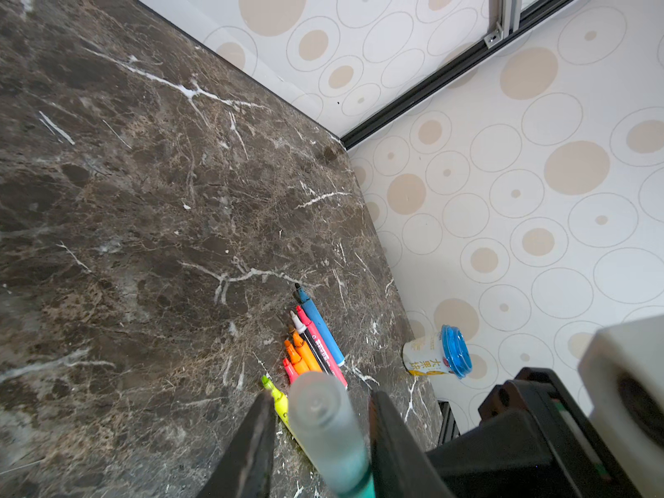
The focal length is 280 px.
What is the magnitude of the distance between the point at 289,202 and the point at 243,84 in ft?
0.64

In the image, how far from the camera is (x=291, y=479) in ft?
0.86

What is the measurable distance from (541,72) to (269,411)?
0.84 meters

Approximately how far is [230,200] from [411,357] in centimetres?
46.5

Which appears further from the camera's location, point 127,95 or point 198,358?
point 127,95

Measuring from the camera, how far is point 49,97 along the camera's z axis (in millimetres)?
200

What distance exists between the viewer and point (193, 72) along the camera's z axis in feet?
1.15

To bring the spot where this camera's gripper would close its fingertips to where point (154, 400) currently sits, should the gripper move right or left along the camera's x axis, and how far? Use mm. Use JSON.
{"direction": "left", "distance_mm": 121}

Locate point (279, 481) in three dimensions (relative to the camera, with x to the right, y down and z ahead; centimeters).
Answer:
(-4.9, 19.8, 25.2)

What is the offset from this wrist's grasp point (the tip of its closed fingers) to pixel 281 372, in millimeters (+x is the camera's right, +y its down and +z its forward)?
(-51, 74, 203)

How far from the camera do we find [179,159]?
0.28m

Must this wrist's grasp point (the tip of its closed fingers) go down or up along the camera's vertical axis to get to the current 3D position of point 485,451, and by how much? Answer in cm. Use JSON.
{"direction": "down", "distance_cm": 2.8}

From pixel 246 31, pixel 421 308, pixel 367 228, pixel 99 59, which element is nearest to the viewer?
pixel 99 59

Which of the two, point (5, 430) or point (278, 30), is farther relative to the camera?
point (278, 30)

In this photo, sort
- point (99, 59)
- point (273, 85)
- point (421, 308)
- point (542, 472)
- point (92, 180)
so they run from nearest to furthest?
point (542, 472) → point (92, 180) → point (99, 59) → point (273, 85) → point (421, 308)

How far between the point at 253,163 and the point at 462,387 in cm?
71.3

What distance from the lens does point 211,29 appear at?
411mm

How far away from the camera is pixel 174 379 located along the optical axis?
20.7 cm

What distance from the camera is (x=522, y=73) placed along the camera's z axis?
649 mm

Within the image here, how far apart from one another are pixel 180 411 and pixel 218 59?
0.43m

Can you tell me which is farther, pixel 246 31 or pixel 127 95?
pixel 246 31

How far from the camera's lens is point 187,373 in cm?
21.7

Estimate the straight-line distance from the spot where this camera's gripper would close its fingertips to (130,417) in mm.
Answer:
160

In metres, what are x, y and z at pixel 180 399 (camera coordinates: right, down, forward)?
(-0.115, 0.106, 0.206)

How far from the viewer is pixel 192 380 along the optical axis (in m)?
0.22

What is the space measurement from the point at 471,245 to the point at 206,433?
2.227 feet

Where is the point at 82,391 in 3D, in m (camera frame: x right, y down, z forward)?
(-0.150, 0.080, 0.161)
